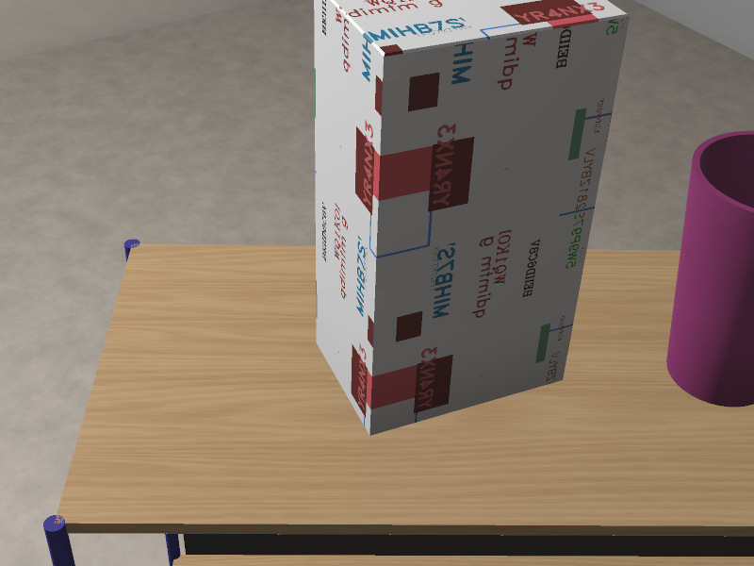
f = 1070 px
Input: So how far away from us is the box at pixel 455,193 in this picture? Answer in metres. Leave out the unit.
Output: 0.401
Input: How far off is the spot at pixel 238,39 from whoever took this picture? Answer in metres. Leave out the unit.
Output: 3.365
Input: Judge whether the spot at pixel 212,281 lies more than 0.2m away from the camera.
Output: yes
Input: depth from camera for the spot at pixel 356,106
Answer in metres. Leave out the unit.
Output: 0.387
